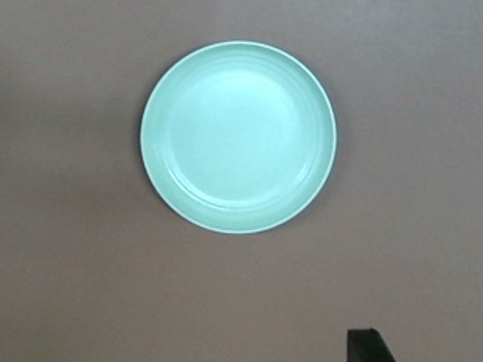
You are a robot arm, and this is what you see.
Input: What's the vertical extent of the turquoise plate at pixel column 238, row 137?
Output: 2.1 cm.
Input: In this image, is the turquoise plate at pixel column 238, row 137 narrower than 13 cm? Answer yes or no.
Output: No.
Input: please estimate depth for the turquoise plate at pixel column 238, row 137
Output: 62.2 cm.
